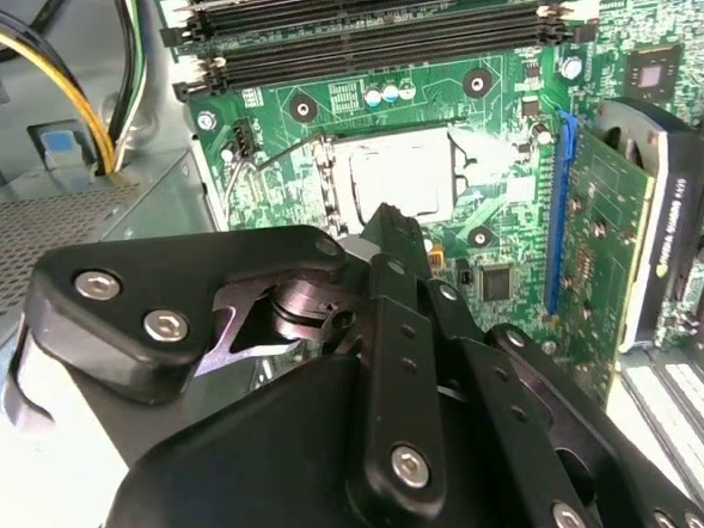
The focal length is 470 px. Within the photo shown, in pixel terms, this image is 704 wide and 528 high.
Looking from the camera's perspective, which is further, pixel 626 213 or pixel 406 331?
pixel 626 213

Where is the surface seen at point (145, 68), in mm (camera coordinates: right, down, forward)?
(-86, -81, 197)

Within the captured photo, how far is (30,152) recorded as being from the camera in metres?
0.232

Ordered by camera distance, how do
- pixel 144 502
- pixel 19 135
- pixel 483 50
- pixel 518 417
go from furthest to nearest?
pixel 19 135 → pixel 483 50 → pixel 518 417 → pixel 144 502

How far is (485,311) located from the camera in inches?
10.36

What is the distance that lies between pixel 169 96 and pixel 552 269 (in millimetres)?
202

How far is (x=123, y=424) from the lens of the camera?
67 millimetres

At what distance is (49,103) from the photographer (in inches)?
8.65

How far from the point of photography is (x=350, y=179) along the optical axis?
8.61 inches

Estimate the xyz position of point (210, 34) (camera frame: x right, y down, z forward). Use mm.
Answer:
(-55, -90, 185)

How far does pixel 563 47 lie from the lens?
0.191m

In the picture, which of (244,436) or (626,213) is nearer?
(244,436)

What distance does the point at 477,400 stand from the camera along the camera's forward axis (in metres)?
0.086

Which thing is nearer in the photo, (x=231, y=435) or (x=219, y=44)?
(x=231, y=435)

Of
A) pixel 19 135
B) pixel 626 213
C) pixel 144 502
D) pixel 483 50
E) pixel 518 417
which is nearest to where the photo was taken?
pixel 144 502

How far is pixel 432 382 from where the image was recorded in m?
0.082

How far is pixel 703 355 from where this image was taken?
10.27 inches

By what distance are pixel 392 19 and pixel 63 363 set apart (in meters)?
0.173

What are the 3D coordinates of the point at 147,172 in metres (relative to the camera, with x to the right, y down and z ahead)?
(-0.088, -0.040, 0.205)

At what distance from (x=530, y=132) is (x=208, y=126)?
0.144m

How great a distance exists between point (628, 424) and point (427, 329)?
202 mm

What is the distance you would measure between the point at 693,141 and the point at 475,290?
5.13 inches

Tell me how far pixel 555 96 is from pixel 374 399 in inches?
7.08
